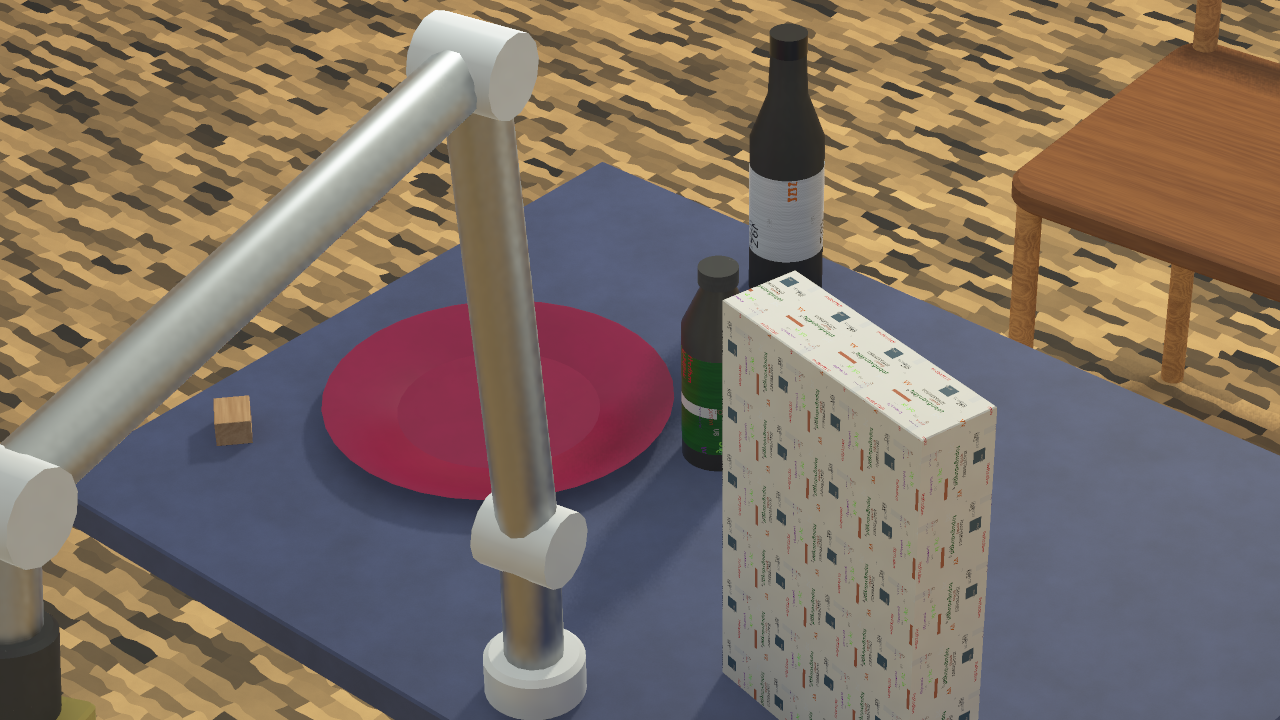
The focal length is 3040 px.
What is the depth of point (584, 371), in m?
2.37
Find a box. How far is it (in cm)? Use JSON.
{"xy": [849, 514], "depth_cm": 187.0}
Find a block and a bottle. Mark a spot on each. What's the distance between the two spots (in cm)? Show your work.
Block: pixel (232, 420), depth: about 229.8 cm
Bottle: pixel (786, 168), depth: about 238.9 cm
Difference in the image plane: about 46.6 cm
Depth difference = 238.9 - 229.8 = 9.1 cm
Total distance = sqrt(difference in the image plane^2 + depth difference^2) = sqrt(46.6^2 + 9.1^2) = 47.5 cm
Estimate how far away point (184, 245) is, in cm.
405.8
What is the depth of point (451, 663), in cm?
208.7
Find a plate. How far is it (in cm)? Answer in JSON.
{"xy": [433, 405], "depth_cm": 234.0}
